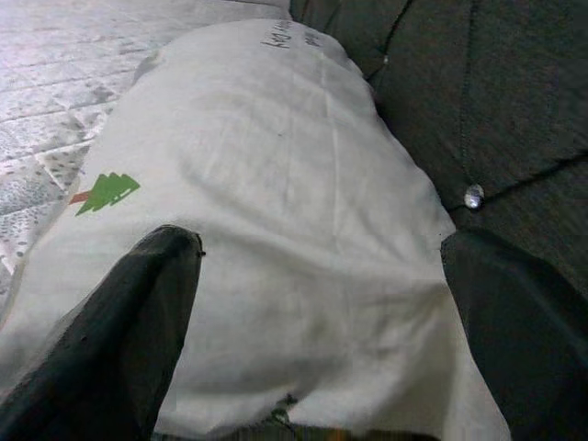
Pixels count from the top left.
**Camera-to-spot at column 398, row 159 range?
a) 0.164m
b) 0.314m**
b)

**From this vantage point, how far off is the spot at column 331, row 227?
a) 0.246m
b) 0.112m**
a)

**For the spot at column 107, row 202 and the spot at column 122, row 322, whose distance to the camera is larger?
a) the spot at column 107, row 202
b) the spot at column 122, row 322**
a)

